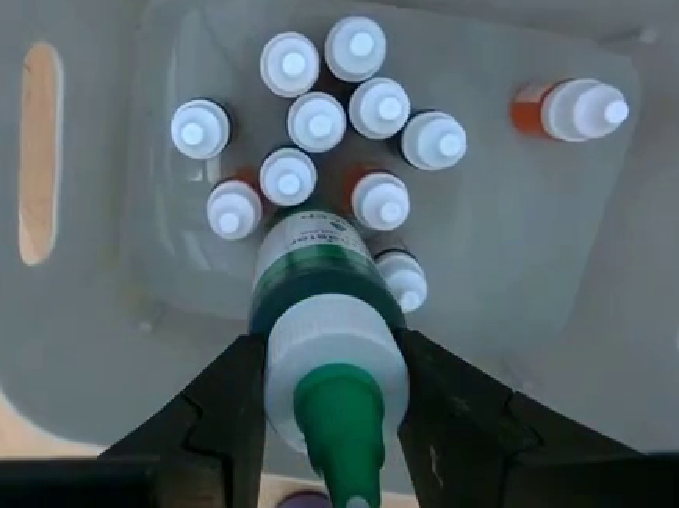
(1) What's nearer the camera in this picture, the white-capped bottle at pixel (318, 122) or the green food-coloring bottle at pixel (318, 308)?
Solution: the green food-coloring bottle
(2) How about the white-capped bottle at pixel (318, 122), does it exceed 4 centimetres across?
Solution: no
